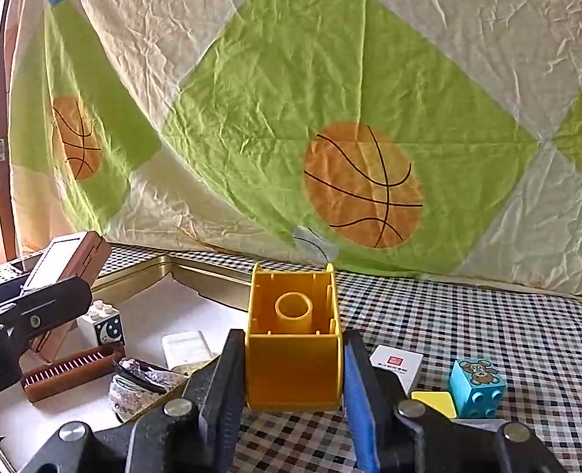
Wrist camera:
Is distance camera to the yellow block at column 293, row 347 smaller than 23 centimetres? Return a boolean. True
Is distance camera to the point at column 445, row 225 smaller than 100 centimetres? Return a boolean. True
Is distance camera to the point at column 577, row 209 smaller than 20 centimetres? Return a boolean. False
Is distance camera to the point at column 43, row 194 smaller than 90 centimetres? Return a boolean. True
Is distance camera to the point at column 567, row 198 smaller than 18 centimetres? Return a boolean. False
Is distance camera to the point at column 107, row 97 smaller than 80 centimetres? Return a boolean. True
